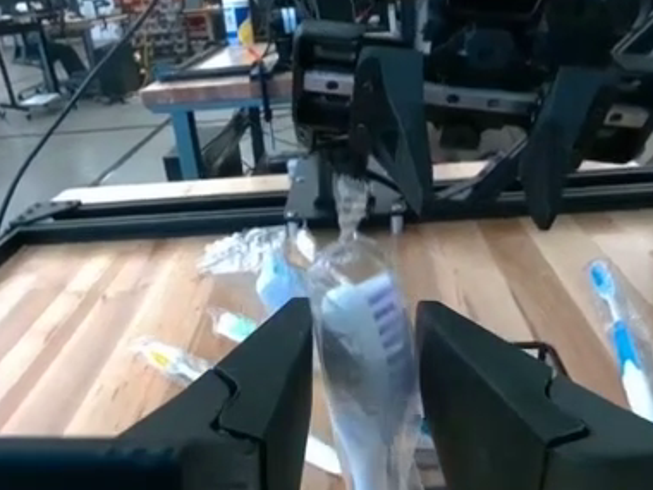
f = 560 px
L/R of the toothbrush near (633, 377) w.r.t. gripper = right
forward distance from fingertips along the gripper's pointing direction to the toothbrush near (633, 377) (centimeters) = 19.5
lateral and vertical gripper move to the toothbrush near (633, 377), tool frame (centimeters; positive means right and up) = [18.6, -14.2]
